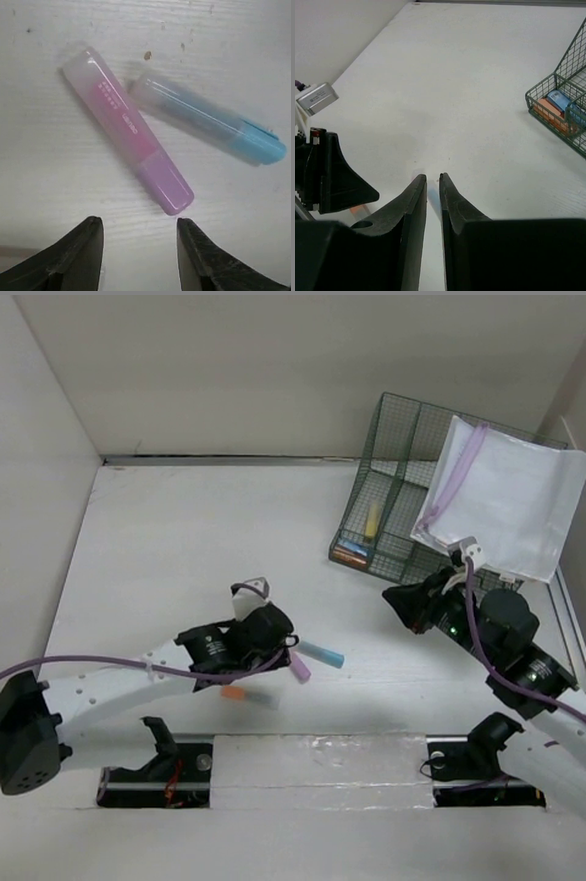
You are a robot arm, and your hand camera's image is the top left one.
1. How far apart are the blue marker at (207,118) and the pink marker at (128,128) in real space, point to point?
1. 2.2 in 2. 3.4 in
1
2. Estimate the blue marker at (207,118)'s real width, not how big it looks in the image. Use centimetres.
2.0 cm
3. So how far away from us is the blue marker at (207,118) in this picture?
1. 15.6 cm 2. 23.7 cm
2
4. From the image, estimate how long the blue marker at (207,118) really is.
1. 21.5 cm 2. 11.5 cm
2
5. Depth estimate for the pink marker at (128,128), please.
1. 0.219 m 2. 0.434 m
1
